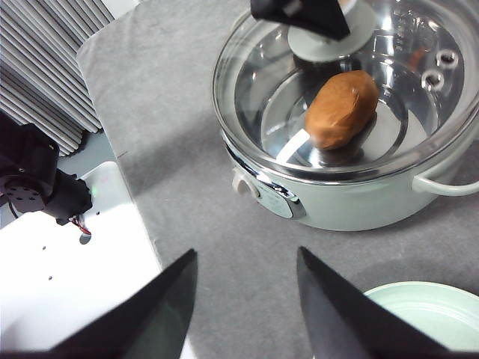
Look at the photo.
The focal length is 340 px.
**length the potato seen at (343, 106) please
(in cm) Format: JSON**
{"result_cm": 8.4}

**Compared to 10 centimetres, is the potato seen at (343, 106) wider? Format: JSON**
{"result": false}

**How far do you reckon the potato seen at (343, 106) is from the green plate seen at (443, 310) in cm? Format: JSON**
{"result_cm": 21.1}

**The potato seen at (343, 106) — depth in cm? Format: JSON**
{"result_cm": 33.2}

